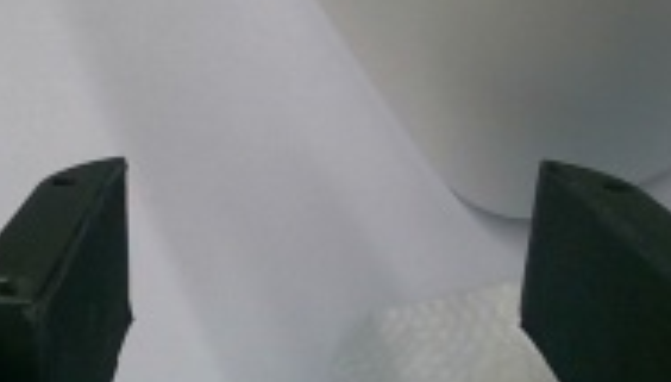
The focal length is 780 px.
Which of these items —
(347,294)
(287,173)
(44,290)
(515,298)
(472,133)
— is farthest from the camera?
(287,173)

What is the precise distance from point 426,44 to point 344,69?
0.328 ft

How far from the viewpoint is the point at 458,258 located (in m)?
0.241

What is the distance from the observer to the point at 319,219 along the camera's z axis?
252mm

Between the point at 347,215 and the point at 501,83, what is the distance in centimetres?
9.2

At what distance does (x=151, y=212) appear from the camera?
0.261m

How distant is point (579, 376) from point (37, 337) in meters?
0.060

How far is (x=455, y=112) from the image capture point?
0.195 metres

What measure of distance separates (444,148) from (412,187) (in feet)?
0.112

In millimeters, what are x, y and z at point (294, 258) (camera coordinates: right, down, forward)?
(-14, 21, 247)

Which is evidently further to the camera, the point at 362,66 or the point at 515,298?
the point at 362,66

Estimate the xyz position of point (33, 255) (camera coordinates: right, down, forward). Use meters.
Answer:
(-0.030, 0.006, 0.075)

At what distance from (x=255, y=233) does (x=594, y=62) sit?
128 mm

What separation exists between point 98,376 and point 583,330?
2.15 inches

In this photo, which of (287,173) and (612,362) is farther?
(287,173)

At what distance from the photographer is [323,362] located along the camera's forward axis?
0.231 metres

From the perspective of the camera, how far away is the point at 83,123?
0.282 metres

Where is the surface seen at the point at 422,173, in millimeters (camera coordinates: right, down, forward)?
(27, -6, 255)

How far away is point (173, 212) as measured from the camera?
260mm

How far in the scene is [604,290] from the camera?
0.286 feet

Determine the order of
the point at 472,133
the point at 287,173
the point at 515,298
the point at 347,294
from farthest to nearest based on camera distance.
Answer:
the point at 287,173 → the point at 347,294 → the point at 472,133 → the point at 515,298

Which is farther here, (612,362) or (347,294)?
(347,294)

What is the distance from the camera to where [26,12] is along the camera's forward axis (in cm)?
31.2
